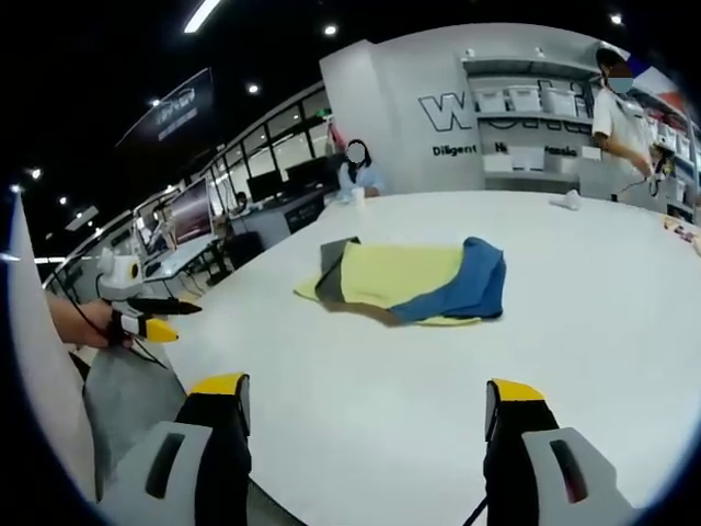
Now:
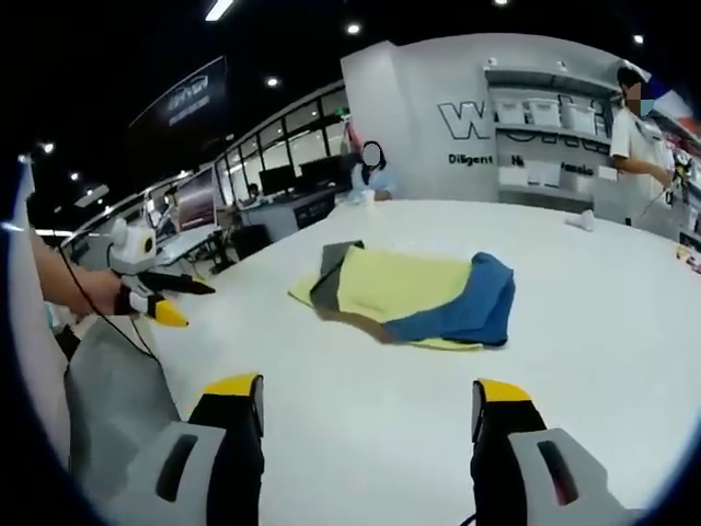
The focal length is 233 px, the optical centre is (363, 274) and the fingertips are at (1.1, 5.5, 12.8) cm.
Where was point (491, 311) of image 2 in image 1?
[485, 288]
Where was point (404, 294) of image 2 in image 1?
[404, 281]
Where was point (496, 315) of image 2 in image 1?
[490, 291]
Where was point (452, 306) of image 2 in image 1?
[449, 287]
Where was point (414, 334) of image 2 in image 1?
[418, 315]
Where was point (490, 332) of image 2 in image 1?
[486, 306]
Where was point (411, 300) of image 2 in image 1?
[411, 286]
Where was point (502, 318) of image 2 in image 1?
[496, 293]
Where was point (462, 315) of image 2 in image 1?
[460, 294]
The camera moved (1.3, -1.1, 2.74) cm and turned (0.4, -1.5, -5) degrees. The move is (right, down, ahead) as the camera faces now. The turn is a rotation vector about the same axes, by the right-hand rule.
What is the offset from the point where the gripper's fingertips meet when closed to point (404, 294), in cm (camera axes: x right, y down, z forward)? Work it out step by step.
Same point in image 1: (404, 281)
Lens distortion: small
With the camera's turn undone = (404, 281) rotated by (-0.4, 1.5, 5) degrees = (409, 286)
Shift in y = 286 - 294 = -8 px, too small to triangulate
Depth ≈ 38.7 cm
Right of the camera = (x - centre x) · depth / focal length = (404 - 363) · 38.7 / 233 = 6.8 cm
Down from the camera = (y - centre y) · depth / focal length = (294 - 274) · 38.7 / 233 = 3.3 cm
Offset = (right, down, depth) - fingertips = (6.8, 3.3, 38.7) - (1.1, 5.5, 12.8) = (5.7, -2.2, 25.9) cm
Between the fingers? no
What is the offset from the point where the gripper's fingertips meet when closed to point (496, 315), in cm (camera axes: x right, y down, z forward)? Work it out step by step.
Same point in image 1: (490, 291)
Lens distortion: too large to triangulate
Depth ≈ 29.3 cm
Right of the camera ≈ 19.2 cm
Down from the camera ≈ 5.9 cm
Offset = (right, down, depth) - fingertips = (19.2, 5.9, 29.3) - (1.1, 5.5, 12.8) = (18.1, 0.4, 16.5) cm
Between the fingers? no
